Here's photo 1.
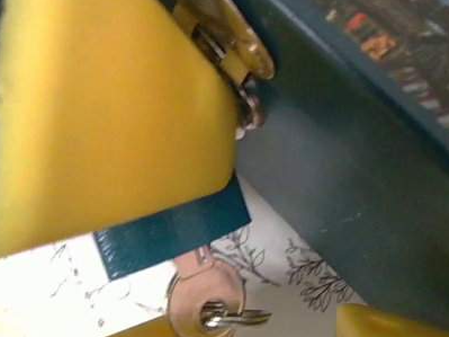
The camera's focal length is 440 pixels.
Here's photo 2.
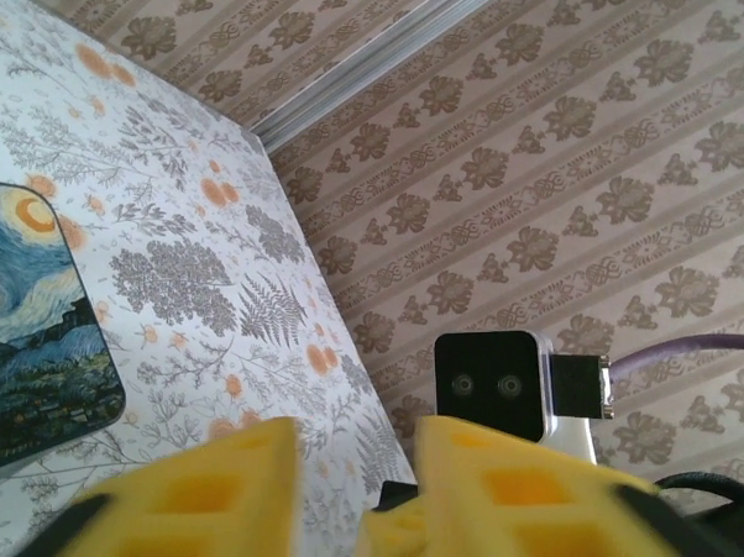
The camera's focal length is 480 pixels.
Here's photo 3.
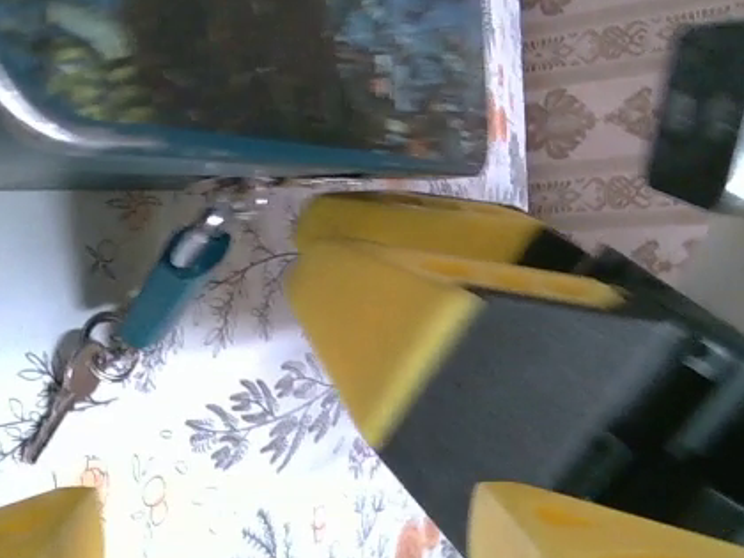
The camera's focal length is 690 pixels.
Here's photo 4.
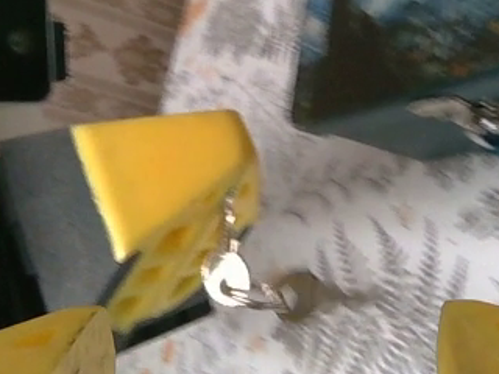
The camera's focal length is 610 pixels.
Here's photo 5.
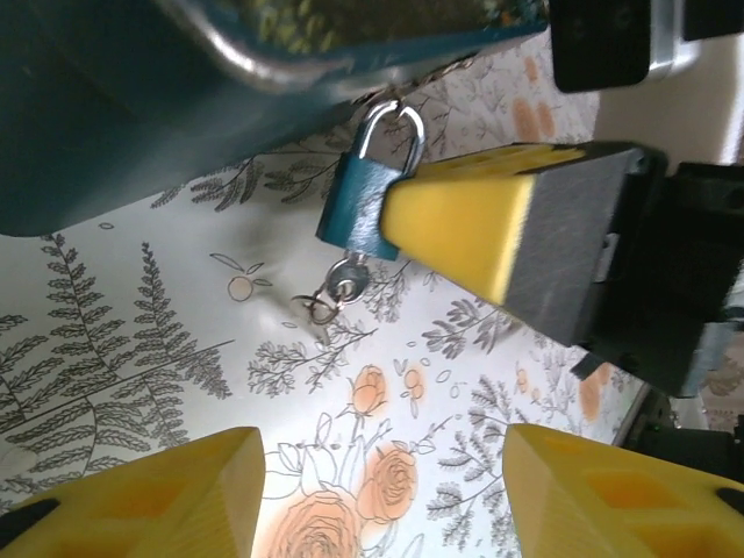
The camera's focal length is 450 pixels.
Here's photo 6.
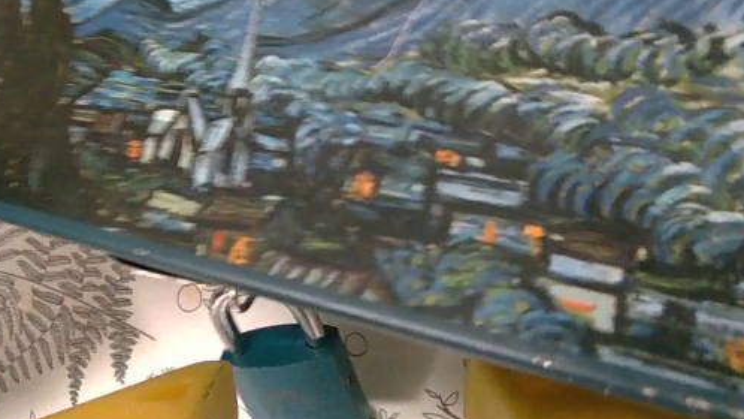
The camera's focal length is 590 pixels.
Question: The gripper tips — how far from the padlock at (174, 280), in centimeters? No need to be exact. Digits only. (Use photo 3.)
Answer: 7

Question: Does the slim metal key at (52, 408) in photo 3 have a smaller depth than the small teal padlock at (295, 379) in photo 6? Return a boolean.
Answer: False

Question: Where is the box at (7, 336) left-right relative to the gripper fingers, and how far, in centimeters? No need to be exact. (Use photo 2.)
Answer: 14 left

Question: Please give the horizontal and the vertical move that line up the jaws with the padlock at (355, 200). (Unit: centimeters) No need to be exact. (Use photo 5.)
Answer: 1 left, 4 up

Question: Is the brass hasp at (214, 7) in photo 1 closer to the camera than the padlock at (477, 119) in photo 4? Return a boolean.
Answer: True

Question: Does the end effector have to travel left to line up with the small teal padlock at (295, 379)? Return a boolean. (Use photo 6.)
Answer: True

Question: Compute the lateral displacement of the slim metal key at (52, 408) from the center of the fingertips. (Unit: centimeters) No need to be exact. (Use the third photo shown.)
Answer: 5 left

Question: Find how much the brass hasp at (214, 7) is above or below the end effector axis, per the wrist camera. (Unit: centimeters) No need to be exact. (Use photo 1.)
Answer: 7 up

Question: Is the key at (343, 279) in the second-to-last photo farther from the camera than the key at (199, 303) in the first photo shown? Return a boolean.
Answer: True

